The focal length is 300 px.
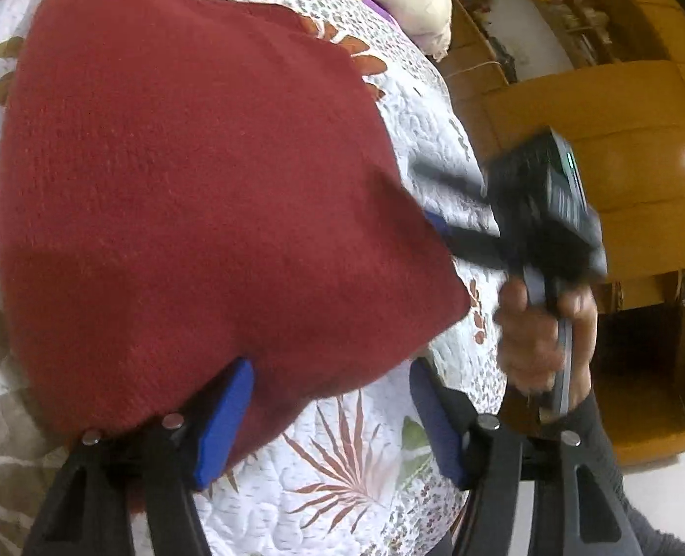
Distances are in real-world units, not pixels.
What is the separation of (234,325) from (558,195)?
0.17 m

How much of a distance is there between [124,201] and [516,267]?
219mm

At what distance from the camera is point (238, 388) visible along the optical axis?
0.10 meters

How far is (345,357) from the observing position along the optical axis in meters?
0.15

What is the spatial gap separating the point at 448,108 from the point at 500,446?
2.146 ft

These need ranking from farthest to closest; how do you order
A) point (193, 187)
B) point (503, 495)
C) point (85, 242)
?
point (193, 187) > point (85, 242) > point (503, 495)

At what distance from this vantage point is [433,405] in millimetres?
98

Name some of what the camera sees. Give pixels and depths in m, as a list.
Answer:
- quilt [330, 507]: 0.144 m
- red knit garment [193, 203]: 0.110 m

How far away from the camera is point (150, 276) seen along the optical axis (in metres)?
0.10

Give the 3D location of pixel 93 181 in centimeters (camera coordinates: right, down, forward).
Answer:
(-9.6, -3.9, 8.3)

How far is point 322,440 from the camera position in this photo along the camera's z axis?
15.2 cm

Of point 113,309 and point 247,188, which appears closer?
point 113,309

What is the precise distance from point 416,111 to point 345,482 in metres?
0.40

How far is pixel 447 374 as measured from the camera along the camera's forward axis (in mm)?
287

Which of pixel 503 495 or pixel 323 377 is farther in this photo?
pixel 323 377

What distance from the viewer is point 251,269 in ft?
0.40

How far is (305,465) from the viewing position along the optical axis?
140 mm

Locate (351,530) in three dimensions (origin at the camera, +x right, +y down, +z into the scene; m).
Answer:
(0.008, 0.172, 0.151)
